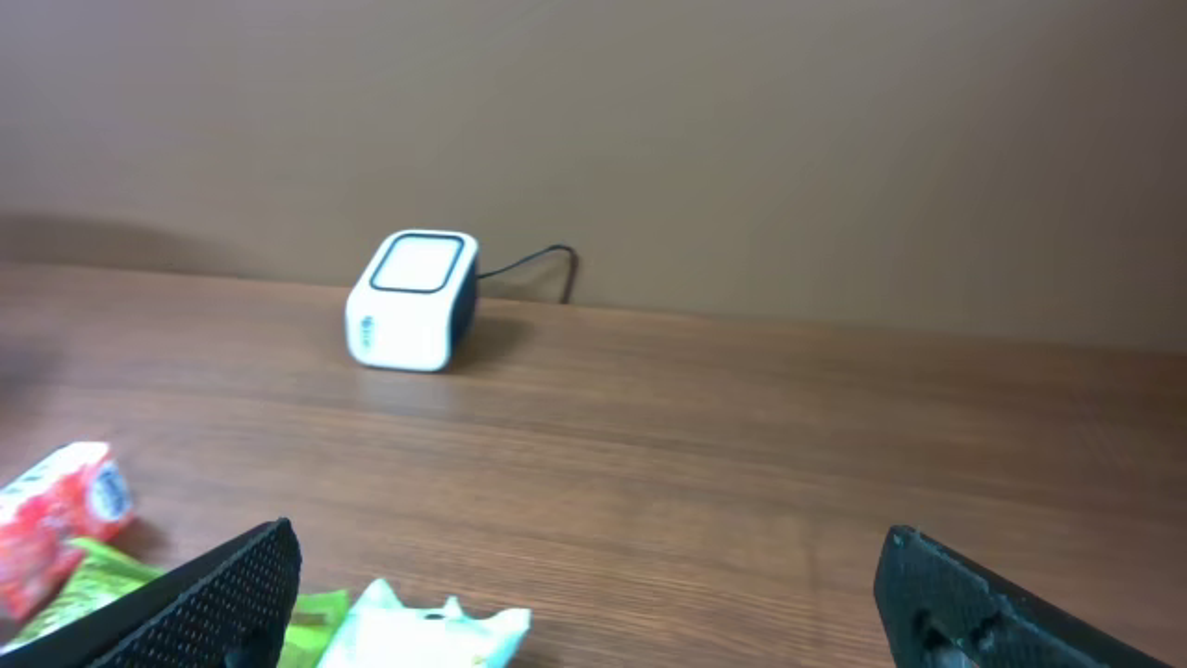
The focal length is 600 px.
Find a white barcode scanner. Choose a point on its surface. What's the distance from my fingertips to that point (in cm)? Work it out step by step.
Where the fingertips would meet: pixel (586, 553), depth ~ 9.5 cm
White barcode scanner: pixel (414, 295), depth ~ 49.4 cm
Forward = object depth - fingertip depth = 49.4 - 9.5 = 39.9 cm
Right of the fingertips ~ -14.2 cm
Down from the fingertips ~ -6.4 cm
Straight-line distance = sqrt(forward**2 + right**2 + down**2) = sqrt(39.9**2 + (-14.2)**2 + (-6.4)**2) = 42.8 cm
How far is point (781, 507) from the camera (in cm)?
36.3
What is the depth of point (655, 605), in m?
0.300
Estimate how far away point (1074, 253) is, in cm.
53.3
